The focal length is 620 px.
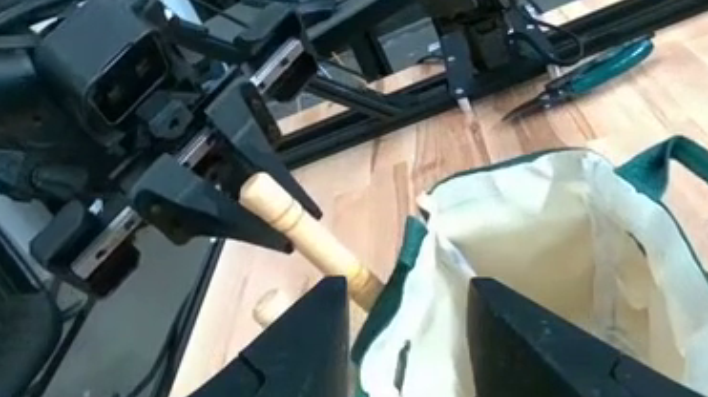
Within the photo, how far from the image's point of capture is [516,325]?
3.24 inches

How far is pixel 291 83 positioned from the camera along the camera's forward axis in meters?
0.371

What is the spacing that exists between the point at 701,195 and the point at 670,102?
14.5cm

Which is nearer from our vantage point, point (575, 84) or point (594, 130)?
point (594, 130)

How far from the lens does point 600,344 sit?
2.99 inches

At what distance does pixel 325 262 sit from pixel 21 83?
0.172 metres

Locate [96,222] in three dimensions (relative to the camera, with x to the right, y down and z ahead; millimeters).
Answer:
(-127, 12, 304)

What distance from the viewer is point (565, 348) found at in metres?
0.075

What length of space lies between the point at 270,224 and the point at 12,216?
3293 millimetres

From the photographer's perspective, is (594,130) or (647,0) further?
(647,0)

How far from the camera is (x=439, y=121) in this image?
29.05 inches

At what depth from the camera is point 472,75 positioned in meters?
0.742

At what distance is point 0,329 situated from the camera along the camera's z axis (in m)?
1.498

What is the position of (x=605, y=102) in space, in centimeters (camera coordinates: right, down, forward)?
(25.3, -9.7, 61.5)

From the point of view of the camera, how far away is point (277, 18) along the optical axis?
0.335m

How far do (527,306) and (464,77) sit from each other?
683mm

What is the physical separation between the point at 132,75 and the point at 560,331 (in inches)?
10.36

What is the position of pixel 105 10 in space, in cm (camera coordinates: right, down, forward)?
(-11.6, -8.8, 28.8)

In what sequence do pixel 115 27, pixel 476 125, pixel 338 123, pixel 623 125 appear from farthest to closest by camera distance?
1. pixel 338 123
2. pixel 476 125
3. pixel 623 125
4. pixel 115 27

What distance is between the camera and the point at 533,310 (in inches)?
3.48

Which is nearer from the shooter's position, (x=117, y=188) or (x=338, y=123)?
(x=117, y=188)

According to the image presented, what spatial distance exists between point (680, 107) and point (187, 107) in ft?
1.473

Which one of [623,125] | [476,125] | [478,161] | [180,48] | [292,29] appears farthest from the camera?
[476,125]
